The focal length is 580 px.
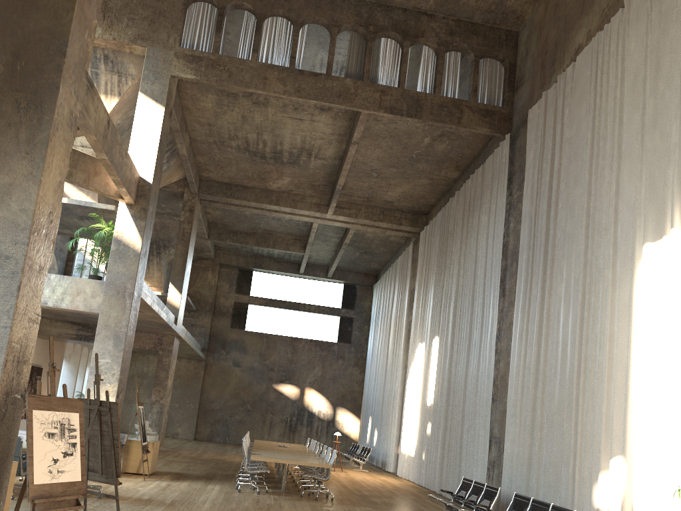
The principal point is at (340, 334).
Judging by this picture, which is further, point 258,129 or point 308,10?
point 258,129

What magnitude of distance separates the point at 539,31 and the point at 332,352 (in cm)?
1892

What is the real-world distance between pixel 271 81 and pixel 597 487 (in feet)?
35.2

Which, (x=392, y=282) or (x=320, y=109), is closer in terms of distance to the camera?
(x=320, y=109)

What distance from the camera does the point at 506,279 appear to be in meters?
13.1

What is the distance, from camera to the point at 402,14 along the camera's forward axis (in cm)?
1400

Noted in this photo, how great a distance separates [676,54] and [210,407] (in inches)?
963

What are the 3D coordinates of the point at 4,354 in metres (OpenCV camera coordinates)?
(-3.06, 0.18, 5.32)

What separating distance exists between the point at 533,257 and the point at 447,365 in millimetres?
4940

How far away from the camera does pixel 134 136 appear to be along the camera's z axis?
12.7 m

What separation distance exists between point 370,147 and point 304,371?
587 inches

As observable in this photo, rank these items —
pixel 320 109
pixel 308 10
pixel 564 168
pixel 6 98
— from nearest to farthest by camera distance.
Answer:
pixel 6 98 < pixel 564 168 < pixel 308 10 < pixel 320 109

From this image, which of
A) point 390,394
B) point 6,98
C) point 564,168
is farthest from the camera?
point 390,394

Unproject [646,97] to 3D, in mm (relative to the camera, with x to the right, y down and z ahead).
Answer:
(4412, -3421, 8437)

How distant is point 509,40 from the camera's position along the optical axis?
14302mm

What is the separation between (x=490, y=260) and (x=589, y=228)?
437 centimetres

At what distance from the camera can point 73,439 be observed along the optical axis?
5699 millimetres

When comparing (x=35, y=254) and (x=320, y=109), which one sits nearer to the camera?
(x=35, y=254)

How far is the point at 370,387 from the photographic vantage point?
88.6 ft

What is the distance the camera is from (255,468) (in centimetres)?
1265

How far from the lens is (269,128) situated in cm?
1614

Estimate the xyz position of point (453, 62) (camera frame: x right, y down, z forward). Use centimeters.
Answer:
(279, -669, 1439)

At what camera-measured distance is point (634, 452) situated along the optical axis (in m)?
7.68
